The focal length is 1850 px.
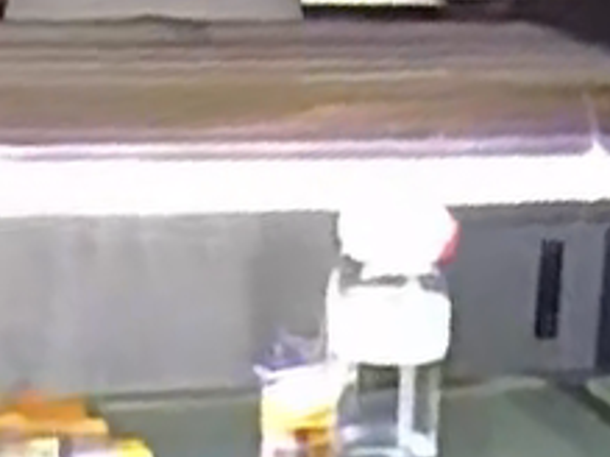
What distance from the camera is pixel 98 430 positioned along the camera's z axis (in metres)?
1.420

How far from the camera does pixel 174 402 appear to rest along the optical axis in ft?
4.969

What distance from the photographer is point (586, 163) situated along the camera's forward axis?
1.389 metres

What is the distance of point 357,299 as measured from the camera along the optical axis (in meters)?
1.329

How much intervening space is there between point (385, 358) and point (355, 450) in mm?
71

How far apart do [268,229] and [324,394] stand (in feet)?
2.432

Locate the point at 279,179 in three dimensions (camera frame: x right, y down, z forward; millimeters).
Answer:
(-24, -47, 1788)

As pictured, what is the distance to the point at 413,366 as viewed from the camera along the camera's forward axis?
135.3 cm

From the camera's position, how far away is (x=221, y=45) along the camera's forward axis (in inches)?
53.60

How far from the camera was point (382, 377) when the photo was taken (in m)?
1.364

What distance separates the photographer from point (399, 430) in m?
1.370

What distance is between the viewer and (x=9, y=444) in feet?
4.339

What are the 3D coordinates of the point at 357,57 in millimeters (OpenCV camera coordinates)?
(45, -145, 1570)

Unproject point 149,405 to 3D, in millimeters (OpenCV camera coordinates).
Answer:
(-129, 146, 1532)

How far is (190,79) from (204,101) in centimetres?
2.5
